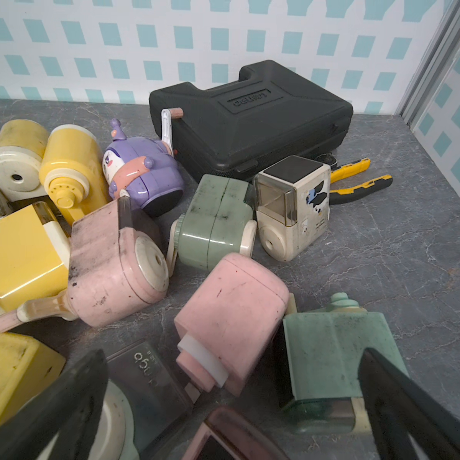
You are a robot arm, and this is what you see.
**Question:** What side-to-side motion aligns the claw with the sage green sharpener seen at <329, 350>?
**Answer:** 6.2 centimetres right.

**Question:** How far left or right of the fingertips is the pink sharpener seen at <230, 310>?
**Answer:** 0.4 centimetres left.

**Question:** How far forward must the end effector still travel before its fingertips draw level with the pink sharpener seen at <230, 310>?
**Answer:** About 5.7 centimetres.

